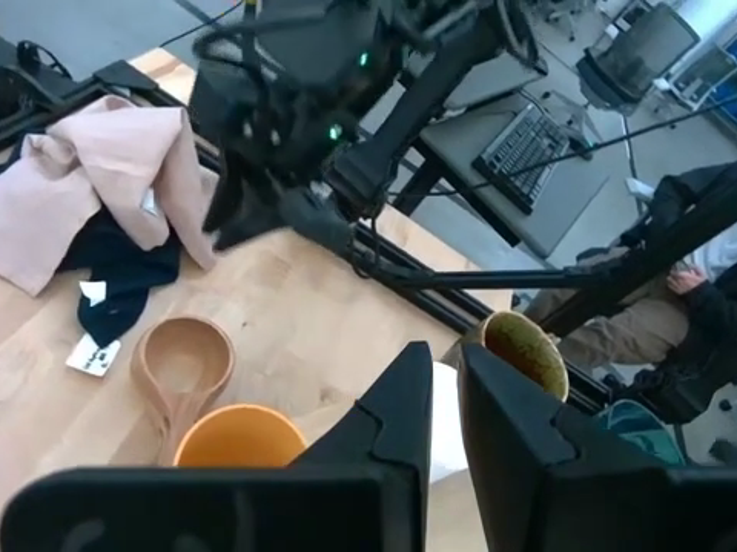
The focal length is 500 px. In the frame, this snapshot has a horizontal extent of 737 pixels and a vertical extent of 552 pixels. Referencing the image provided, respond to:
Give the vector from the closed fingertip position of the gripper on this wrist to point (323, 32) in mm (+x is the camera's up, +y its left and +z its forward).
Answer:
(158, 42, 176)

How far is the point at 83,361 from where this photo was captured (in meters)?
0.50

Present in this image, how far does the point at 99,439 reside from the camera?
0.47m

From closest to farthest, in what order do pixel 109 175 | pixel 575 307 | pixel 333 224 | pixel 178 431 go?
pixel 333 224, pixel 178 431, pixel 109 175, pixel 575 307

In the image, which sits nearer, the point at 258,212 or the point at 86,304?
the point at 258,212

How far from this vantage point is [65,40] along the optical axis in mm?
1931

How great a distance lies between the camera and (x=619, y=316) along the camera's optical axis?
1.72 metres

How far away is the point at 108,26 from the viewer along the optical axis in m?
2.08

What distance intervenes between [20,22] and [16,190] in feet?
6.02

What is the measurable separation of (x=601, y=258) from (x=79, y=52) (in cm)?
211.2

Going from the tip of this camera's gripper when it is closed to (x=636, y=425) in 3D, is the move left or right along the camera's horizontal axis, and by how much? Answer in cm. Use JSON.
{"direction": "right", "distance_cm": 20.7}

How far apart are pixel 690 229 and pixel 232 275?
57.3 centimetres

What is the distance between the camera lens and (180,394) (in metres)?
0.47

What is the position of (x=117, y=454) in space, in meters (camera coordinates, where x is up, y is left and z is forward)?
(-0.167, 0.234, 0.475)

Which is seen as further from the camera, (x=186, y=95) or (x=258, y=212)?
(x=186, y=95)

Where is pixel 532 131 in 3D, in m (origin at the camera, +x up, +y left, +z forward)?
(0.350, -0.396, 1.179)

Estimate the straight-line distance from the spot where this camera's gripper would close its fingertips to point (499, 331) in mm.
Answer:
377

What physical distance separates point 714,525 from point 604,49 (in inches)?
175.06

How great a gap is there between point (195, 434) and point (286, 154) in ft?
0.62

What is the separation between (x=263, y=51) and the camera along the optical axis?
296 mm

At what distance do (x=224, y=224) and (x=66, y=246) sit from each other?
0.21 meters

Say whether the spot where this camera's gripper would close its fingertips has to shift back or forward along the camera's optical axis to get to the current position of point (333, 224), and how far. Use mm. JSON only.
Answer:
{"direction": "forward", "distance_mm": 242}

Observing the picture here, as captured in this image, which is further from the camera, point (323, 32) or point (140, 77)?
point (140, 77)

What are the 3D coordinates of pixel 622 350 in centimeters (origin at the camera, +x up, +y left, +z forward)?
(-26.4, -90.3, 170.2)

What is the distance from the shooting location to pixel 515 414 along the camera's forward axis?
0.07m

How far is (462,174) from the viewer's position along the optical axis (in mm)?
973

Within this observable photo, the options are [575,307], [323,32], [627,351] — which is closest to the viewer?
[323,32]
